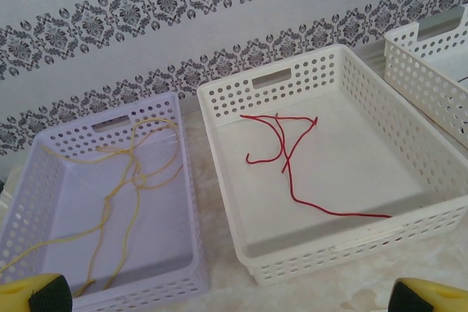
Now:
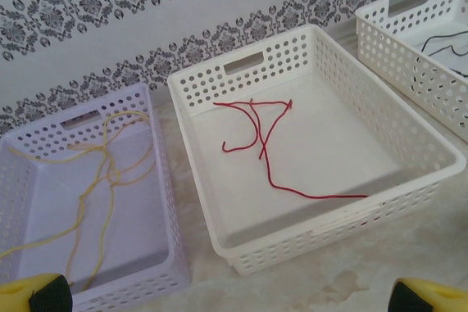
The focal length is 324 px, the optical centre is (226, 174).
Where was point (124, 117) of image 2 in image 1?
[152, 123]
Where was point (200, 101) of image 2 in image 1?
[226, 112]
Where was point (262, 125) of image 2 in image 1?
[287, 140]
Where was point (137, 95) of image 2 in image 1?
[166, 103]
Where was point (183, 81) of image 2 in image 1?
[211, 92]
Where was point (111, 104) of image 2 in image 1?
[141, 110]
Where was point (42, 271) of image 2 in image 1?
[65, 267]
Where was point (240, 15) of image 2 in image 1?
[271, 32]
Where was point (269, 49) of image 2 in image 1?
[297, 66]
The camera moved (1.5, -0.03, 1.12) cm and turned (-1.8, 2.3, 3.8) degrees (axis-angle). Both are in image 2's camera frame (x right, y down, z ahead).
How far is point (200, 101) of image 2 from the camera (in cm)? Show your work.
Match in image 1: (226, 112)
Lens distortion: small
Without the rotation = (226, 112) rotated by (1.8, -2.3, -3.8) degrees = (208, 102)
Disparity in x = 208 - 200 = 8 px, too small to triangulate
Estimated depth ~ 54.8 cm
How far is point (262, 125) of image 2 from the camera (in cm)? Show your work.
Match in image 1: (287, 140)
Lens distortion: small
Without the rotation = (287, 140) rotated by (1.8, -2.3, -3.8) degrees = (271, 126)
Disparity in x = 271 - 262 = 9 px, too small to triangulate
Estimated depth ~ 50.5 cm
